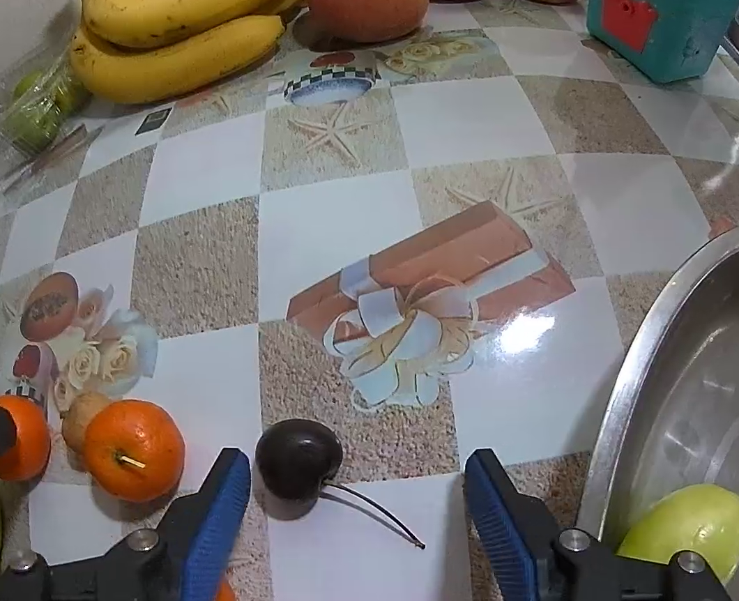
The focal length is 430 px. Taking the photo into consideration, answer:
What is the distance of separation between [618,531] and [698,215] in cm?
14.4

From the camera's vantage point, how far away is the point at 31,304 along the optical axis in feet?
0.62

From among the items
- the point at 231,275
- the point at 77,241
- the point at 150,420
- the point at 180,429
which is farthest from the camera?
the point at 77,241

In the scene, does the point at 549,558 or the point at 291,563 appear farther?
the point at 291,563

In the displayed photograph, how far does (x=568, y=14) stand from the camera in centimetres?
23.5

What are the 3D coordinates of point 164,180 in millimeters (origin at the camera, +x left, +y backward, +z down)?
(107, -202, -66)

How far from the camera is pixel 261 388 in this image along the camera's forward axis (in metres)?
0.15

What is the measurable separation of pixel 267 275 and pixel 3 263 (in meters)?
0.21

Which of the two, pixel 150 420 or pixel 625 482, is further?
pixel 150 420

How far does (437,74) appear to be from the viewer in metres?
0.21

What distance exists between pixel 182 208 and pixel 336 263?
0.09 m

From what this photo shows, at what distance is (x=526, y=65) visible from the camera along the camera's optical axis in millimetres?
205

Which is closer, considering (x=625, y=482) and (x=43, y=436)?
(x=625, y=482)

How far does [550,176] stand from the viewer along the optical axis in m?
0.17

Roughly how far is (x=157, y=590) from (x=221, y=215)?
0.522 feet

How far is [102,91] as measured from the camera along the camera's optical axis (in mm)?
232

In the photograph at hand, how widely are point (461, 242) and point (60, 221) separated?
0.23m

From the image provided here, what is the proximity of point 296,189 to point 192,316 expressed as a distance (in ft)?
0.23

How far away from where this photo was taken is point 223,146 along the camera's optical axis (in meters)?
0.20

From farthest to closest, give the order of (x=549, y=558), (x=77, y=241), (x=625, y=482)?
(x=77, y=241)
(x=625, y=482)
(x=549, y=558)

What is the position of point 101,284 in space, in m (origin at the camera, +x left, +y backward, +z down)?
(0.133, -0.183, -0.011)

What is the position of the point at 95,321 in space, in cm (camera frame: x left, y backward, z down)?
(13.2, -17.6, 0.7)

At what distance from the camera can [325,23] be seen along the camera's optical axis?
0.22 meters
